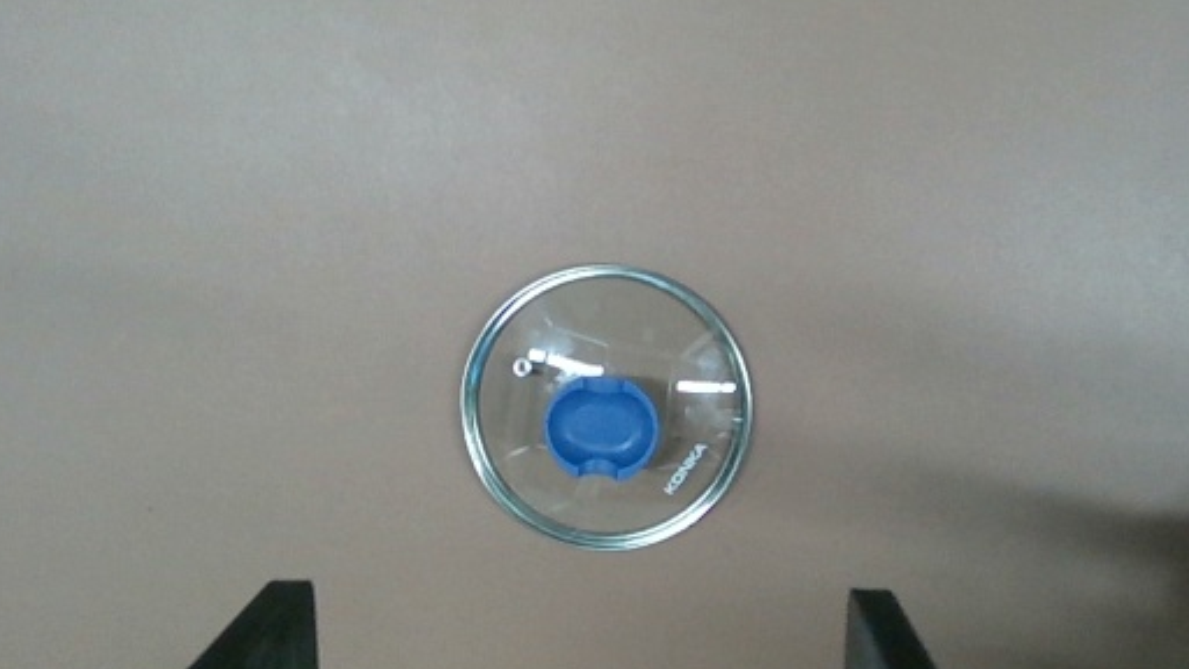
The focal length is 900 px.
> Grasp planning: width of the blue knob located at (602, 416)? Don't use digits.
six centimetres
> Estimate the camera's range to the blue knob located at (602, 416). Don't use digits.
fifty centimetres
